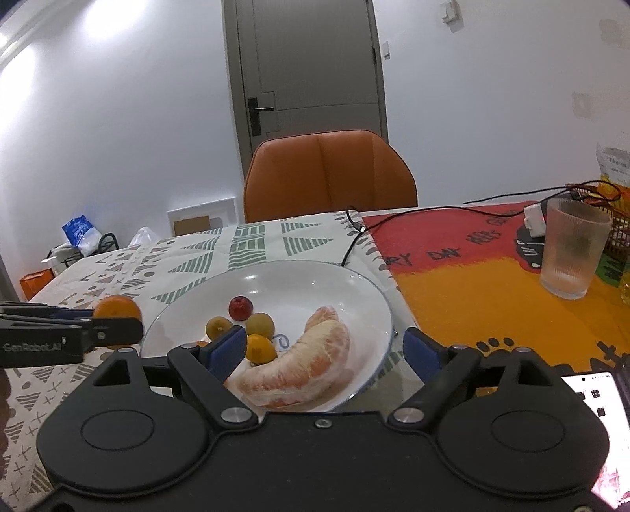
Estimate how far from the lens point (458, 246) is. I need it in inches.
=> Around 15.6 inches.
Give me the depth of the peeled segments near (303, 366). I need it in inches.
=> Around 7.3 inches.
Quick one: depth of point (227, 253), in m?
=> Around 0.434 metres.
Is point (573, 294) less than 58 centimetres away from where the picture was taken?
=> Yes.
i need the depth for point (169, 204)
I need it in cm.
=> Around 162.9 centimetres.
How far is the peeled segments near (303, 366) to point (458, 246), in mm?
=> Around 311 millimetres.
